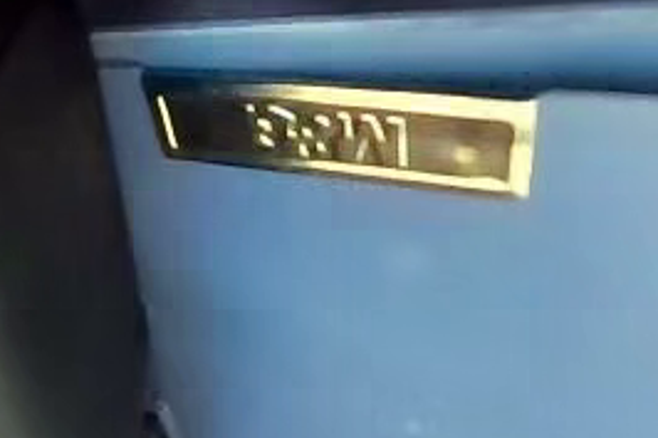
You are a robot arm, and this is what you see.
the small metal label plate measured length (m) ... 0.034
